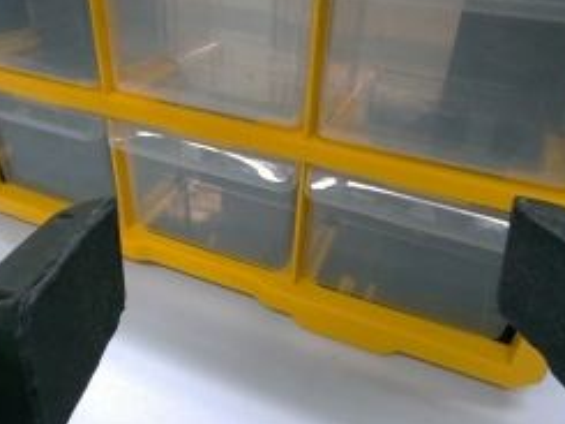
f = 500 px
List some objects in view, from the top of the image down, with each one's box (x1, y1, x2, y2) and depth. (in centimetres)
1. clear plastic drawer: [111, 122, 297, 270]; 29.2 cm
2. clear plastic drawer: [307, 168, 507, 339]; 25.8 cm

